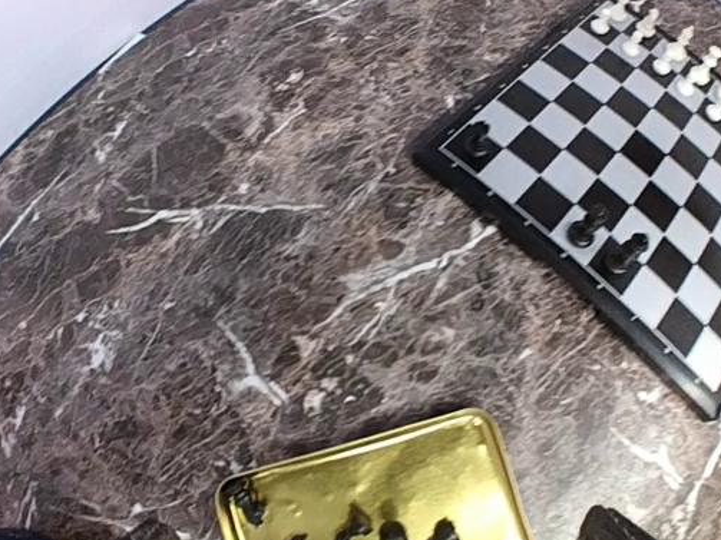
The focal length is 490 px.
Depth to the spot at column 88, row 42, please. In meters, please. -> 0.406 meters.
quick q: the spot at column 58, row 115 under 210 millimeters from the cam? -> no
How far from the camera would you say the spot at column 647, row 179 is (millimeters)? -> 315 millimeters from the camera.
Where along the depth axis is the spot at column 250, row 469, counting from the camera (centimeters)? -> It's 28.5 centimeters away.
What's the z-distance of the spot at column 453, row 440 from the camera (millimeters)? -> It's 282 millimeters away.
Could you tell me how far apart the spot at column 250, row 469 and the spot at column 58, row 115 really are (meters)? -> Roughly 0.369 meters.
